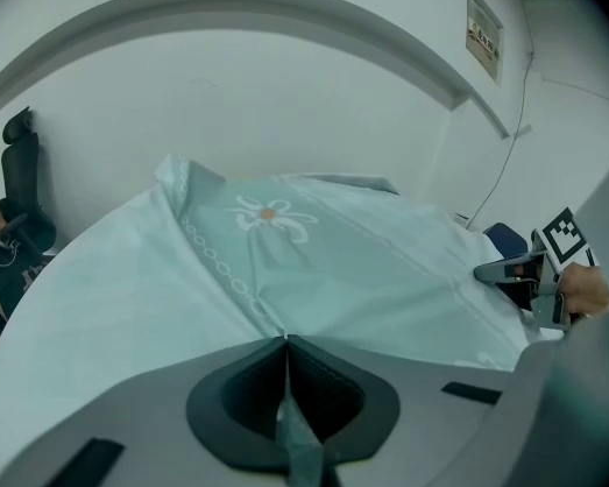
- closest to lens, point (373, 146) or point (216, 138): point (216, 138)
- estimated depth of point (260, 133): 693mm
- distance from point (373, 146) to point (260, 133): 573mm
- depth to point (410, 152): 916mm
- line length point (410, 152) to point (346, 150): 427mm
- point (368, 113) camera depth: 751mm
- measured distance point (354, 156) to point (368, 113): 228mm
